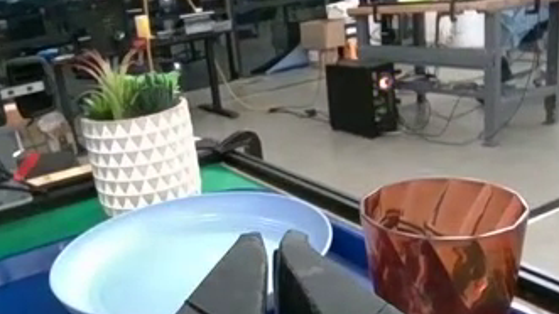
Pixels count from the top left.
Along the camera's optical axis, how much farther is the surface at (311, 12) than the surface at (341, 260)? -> about 5.46 m
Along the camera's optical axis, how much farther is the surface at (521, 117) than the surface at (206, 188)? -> about 3.32 m
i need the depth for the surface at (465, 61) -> about 3.62 m
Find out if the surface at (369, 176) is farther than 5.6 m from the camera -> no
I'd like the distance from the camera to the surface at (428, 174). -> about 3.20 m
